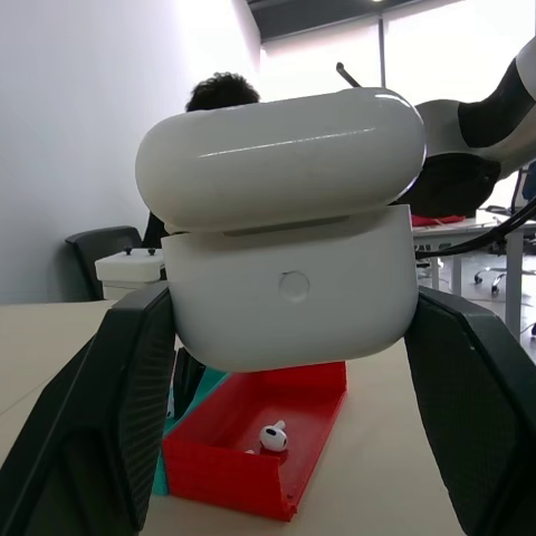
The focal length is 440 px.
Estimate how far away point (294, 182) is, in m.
0.075
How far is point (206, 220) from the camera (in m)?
0.080
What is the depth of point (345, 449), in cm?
29.0
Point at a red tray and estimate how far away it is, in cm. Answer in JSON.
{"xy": [241, 477], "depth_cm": 23.6}
